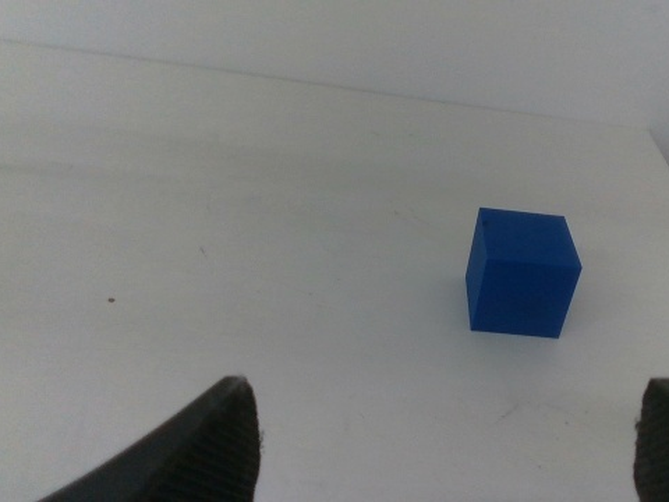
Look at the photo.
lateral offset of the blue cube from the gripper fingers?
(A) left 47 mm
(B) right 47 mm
B
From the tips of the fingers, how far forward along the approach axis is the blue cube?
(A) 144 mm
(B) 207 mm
B
